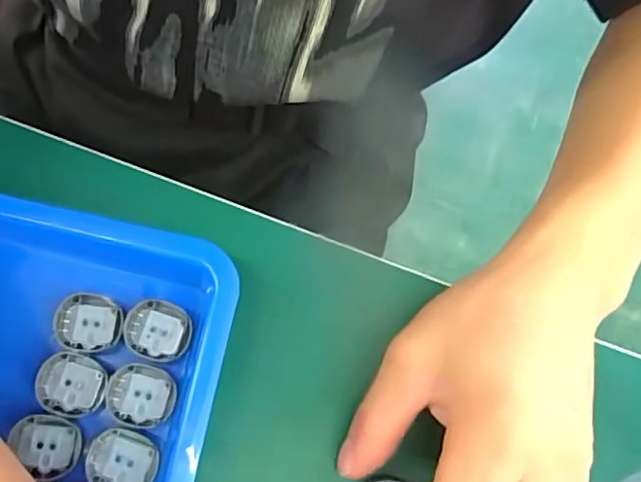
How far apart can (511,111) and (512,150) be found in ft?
0.268

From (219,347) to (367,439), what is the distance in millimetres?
69

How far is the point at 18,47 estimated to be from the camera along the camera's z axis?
375mm

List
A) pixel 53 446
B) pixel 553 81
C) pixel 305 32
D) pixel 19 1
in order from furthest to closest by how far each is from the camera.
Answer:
pixel 553 81
pixel 19 1
pixel 305 32
pixel 53 446

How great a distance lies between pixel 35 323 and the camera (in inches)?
9.34

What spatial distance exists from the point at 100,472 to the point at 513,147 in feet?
3.477

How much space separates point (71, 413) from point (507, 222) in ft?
3.148

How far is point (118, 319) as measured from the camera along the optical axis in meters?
0.247

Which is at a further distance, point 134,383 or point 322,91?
point 322,91

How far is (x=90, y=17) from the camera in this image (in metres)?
0.266

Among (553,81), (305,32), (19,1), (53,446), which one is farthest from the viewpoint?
(553,81)

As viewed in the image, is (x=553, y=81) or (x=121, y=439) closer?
(x=121, y=439)

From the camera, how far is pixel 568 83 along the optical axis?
114.1cm

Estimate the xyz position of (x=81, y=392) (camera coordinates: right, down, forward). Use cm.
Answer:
(-10.1, 6.4, 23.8)

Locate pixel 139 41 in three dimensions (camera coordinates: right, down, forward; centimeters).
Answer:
(-8.6, -9.5, 26.8)

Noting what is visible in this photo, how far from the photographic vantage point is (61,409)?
0.765ft

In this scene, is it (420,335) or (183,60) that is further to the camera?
(183,60)

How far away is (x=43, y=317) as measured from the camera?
239 millimetres

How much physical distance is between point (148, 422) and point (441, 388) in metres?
0.119

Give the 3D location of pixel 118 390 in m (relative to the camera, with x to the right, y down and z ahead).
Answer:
(-0.085, 0.063, 0.237)

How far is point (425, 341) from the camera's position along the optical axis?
22.6 cm

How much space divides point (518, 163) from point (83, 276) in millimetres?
1016

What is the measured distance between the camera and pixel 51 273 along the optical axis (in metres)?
0.245
